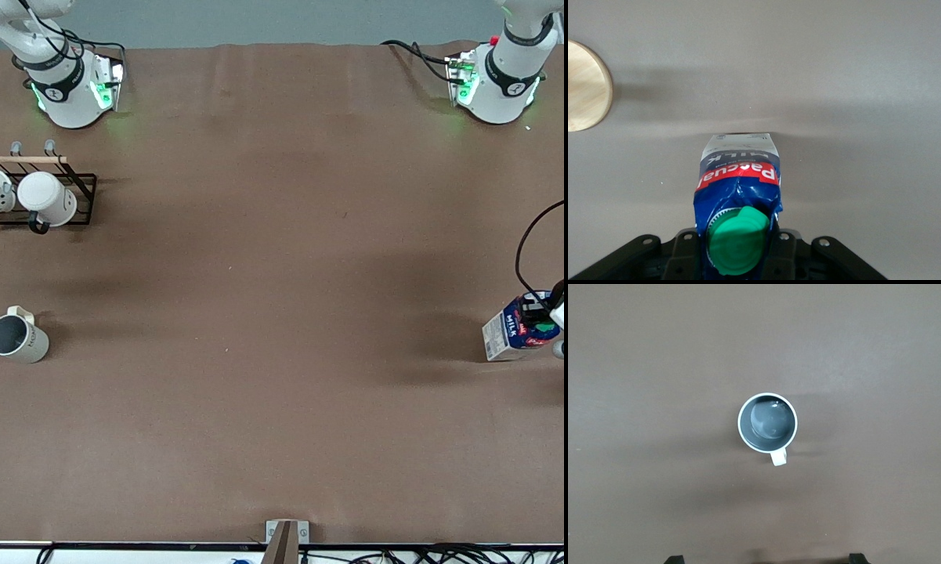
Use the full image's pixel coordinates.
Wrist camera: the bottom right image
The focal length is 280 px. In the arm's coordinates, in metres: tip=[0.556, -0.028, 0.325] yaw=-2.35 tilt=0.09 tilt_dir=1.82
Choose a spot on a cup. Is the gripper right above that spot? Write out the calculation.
Cup: at (768, 421)
Where the gripper would land: (784, 464)
Offset right in the image: about -0.029 m
Offset up in the image: about 0.060 m
Image right, in the arm's axes = (cos(yaw), sin(yaw)) = (cos(-2.35), sin(-2.35)) = (-0.703, -0.711)
Image up, in the arm's axes = (-sin(yaw), cos(yaw)) = (0.711, -0.703)
Move = offset right * image right + offset up * image up = -0.029 * (-0.703, -0.711) + 0.060 * (0.711, -0.703) = (0.063, -0.022) m
New position = tip + move = (0.556, -0.028) + (0.063, -0.022) = (0.619, -0.050) m
Distance to move = sqrt(0.063^2 + (-0.022)^2) = 0.067 m
Lined up (within 0.02 m)? 0.067 >= 0.02, so no
